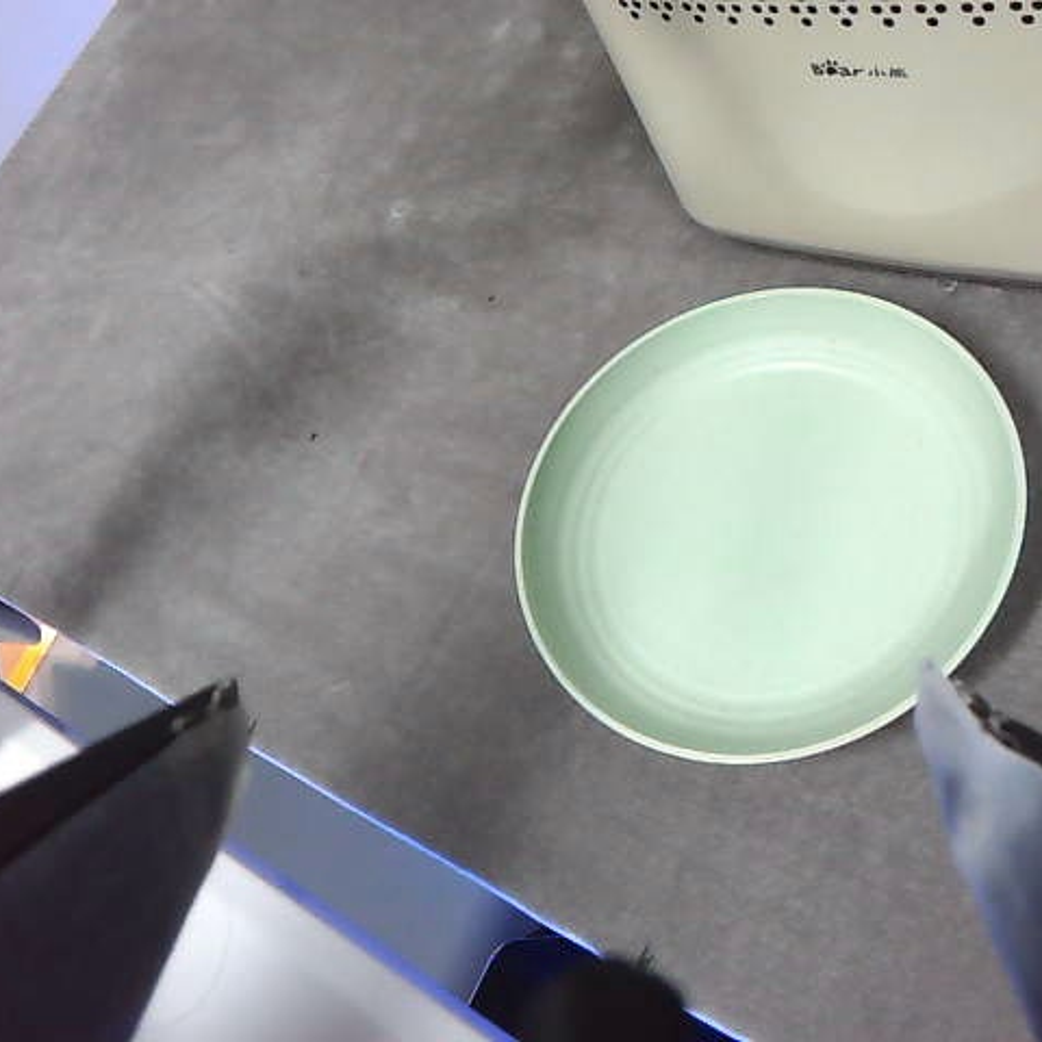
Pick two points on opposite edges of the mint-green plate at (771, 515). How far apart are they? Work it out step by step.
Real size ≈ 19.4 cm
Edges: (576, 696), (964, 352)
Size in pixels = √((964 - 576)² + (696 - 352)²) = 519 px
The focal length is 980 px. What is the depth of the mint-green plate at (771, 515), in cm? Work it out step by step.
Distance = focal length × real size / size in pixels = 980 × 19.4 / 519 = 36.6 cm
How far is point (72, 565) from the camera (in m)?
0.554
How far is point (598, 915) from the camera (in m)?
0.359
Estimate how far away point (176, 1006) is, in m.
0.411
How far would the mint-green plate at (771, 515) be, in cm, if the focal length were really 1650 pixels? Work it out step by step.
Distance = focal length × real size / size in pixels = 1650 × 19.4 / 519 = 61.7 cm
